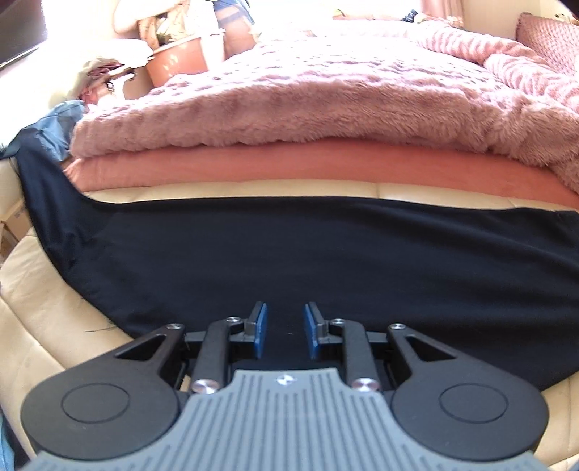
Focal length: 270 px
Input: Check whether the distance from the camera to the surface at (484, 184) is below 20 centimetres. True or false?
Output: False.
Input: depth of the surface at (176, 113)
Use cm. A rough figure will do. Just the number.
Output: 44
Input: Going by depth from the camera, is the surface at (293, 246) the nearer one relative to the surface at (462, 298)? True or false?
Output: False.
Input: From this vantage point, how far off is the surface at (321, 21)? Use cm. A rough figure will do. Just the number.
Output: 149
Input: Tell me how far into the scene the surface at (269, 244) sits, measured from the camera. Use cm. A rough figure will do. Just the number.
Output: 26
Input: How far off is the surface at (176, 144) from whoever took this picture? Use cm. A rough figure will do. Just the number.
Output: 46
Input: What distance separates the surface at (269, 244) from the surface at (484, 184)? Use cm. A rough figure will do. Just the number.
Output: 30
